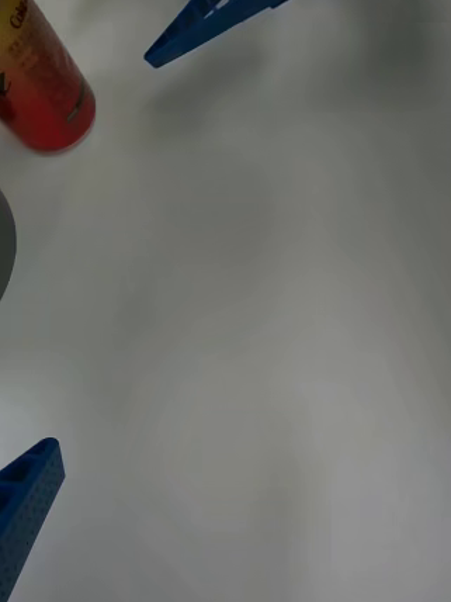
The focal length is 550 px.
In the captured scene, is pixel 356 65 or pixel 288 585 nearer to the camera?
pixel 288 585

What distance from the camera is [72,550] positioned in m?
0.337

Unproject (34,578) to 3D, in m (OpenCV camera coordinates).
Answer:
(-0.113, 0.165, 0.338)

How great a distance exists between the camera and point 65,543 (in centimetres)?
33.9

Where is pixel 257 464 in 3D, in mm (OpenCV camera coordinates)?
(19, 96, 325)

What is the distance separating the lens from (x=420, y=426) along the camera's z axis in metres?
0.313

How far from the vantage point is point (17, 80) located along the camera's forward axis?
32.3 centimetres

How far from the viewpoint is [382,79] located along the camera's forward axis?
361 millimetres

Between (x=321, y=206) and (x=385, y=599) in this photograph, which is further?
(x=321, y=206)

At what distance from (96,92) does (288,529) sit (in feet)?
1.051

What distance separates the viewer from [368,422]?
319 mm

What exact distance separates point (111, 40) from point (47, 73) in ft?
0.327

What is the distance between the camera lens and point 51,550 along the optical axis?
339 mm

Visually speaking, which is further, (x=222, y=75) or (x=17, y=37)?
(x=222, y=75)

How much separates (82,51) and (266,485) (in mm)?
334

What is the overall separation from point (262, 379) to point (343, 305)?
0.067m

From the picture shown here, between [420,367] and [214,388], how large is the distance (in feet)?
0.409

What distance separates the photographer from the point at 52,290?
0.373m

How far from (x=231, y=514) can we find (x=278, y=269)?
149 mm

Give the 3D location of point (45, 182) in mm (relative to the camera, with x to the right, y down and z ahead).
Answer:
(-124, -82, 391)

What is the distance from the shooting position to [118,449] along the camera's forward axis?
34.5 centimetres
